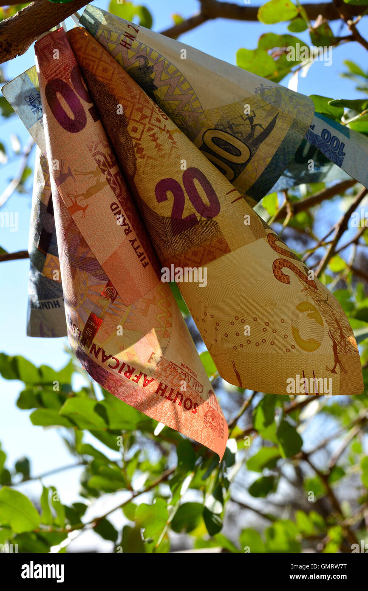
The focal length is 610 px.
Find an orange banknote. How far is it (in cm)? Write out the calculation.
Position in the image: (114, 265)
Edges: (38, 44), (221, 454)
Size in the image = sqrt((221 - 38)**2 + (454 - 44)**2) = 449 px
True size ~ 12.7 cm
Distance from the camera = focal length * true size / size in the image = 610 * 12.7 / 449 = 17.3 cm
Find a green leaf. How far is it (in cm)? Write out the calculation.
Position in the image: (266, 58)
Edges: (238, 65), (304, 45)
Size in the image = sqrt((304 - 238)**2 + (65 - 45)**2) = 69 px
True size ~ 2.8 cm
Distance from the camera = focal length * true size / size in the image = 610 * 2.8 / 69 = 24.8 cm
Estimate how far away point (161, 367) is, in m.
0.168
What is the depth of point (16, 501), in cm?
23.9
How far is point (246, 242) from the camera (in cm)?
17.3
